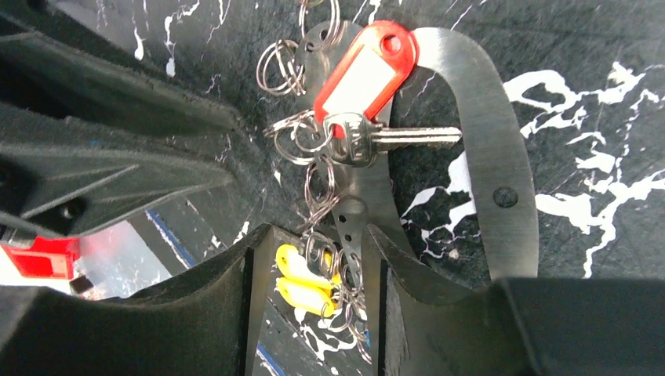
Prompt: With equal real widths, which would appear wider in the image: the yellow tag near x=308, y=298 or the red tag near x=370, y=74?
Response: The red tag

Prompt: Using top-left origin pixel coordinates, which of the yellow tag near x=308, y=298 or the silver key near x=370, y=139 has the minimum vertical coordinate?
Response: The silver key

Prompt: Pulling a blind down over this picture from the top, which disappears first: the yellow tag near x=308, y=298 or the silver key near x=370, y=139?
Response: The silver key

